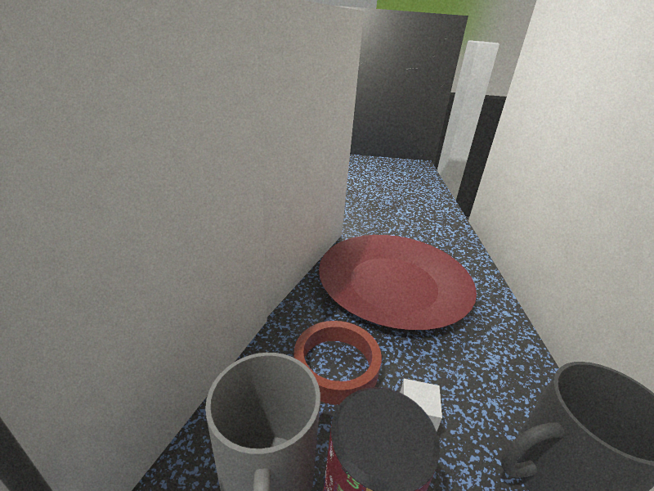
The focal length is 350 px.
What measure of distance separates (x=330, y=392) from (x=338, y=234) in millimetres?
332

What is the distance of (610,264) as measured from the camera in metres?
0.577

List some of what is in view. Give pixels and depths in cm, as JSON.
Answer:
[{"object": "plate", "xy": [397, 281], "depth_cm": 53.9}, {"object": "mug", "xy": [578, 448], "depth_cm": 25.7}]

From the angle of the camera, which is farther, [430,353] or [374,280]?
[374,280]

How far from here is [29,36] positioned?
14.6 cm

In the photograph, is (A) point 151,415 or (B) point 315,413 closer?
(B) point 315,413

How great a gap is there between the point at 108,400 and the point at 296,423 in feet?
0.476

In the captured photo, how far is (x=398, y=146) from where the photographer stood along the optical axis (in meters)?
1.054

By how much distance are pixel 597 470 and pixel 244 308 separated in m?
0.325

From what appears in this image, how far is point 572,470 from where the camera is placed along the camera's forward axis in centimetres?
26.5

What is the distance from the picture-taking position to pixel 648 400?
0.928 ft

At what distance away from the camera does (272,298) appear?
0.462 m

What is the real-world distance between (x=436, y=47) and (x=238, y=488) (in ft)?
3.335

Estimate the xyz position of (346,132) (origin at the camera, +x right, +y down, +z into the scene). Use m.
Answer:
(0.029, -0.170, 0.537)

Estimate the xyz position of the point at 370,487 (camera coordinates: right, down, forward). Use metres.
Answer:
(0.024, 0.130, 0.191)

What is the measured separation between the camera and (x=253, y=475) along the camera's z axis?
0.220 metres

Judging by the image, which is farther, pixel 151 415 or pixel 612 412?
pixel 612 412

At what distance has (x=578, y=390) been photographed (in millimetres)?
319
